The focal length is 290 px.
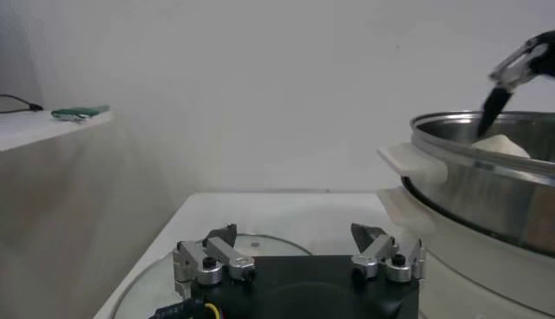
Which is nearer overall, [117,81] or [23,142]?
[23,142]

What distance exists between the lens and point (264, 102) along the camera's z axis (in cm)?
61.6

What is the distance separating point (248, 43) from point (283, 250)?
0.407 meters

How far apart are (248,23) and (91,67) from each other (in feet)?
1.148

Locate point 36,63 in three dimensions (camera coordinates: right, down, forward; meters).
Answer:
(-0.522, -0.211, 0.604)

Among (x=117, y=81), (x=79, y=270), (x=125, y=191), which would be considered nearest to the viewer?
(x=117, y=81)

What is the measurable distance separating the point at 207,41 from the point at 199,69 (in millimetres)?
60

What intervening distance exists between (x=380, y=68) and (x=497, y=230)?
0.431 metres

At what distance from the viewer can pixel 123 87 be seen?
615 mm

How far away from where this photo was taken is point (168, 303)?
0.360 meters

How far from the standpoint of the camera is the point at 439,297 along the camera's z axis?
29.7 centimetres

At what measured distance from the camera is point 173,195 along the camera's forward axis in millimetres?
695

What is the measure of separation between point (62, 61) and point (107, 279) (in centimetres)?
56.7

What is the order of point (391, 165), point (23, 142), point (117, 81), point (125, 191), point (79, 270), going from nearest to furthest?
point (391, 165)
point (23, 142)
point (117, 81)
point (125, 191)
point (79, 270)

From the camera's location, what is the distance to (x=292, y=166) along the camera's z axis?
661 millimetres

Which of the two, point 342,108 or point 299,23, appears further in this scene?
point 342,108

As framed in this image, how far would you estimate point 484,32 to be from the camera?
55.6cm

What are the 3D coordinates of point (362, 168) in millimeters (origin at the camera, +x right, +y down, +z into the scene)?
(189, 15, 657)

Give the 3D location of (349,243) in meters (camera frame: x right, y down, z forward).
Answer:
(0.117, 0.137, 0.483)

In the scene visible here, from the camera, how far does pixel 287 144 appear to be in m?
0.645

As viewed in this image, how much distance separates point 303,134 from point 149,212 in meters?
0.431

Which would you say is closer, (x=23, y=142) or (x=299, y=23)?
(x=23, y=142)

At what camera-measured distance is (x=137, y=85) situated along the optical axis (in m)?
0.613
